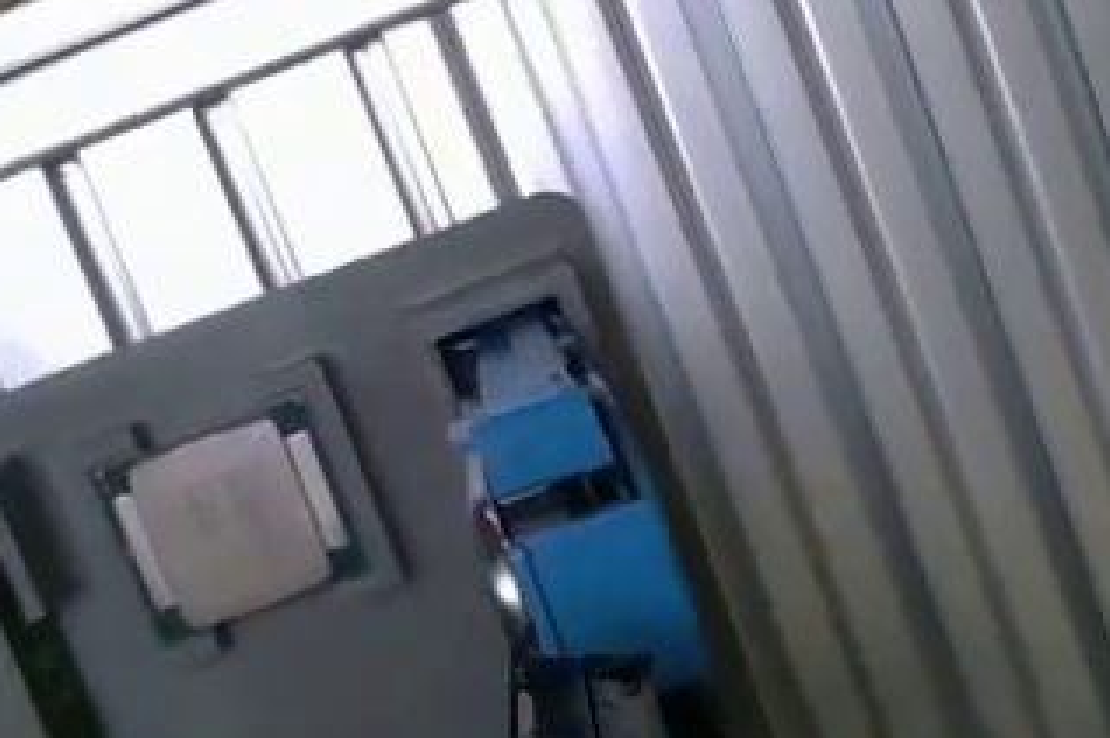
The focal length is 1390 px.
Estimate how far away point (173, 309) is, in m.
0.336
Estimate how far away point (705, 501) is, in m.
0.344
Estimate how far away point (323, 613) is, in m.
0.334
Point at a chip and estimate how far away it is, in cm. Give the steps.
Location: (236, 512)
Edges: (133, 559), (329, 483)
Apparent size = sqrt((329 - 133)^2 + (559 - 483)^2) = 210 px
Physical size: about 4.8 cm
Distance from the camera = focal length * physical size / apparent size = 1390 * 4.8 / 210 = 31.8 cm
